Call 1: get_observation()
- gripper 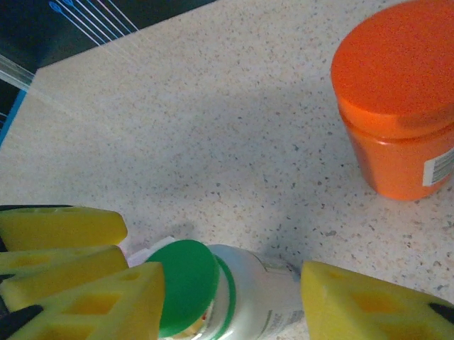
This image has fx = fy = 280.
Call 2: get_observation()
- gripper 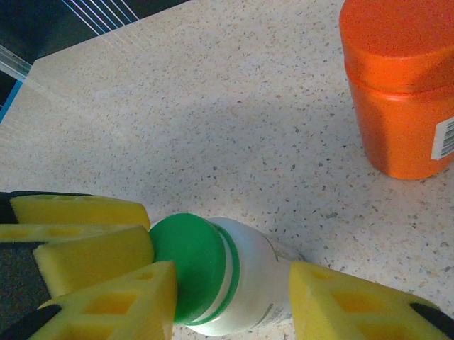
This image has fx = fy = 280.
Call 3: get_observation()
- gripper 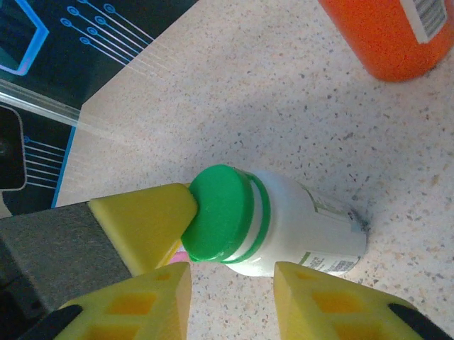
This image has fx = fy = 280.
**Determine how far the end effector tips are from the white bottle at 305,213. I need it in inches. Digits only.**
1.8

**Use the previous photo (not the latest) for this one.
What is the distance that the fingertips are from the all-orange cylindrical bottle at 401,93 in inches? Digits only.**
3.5

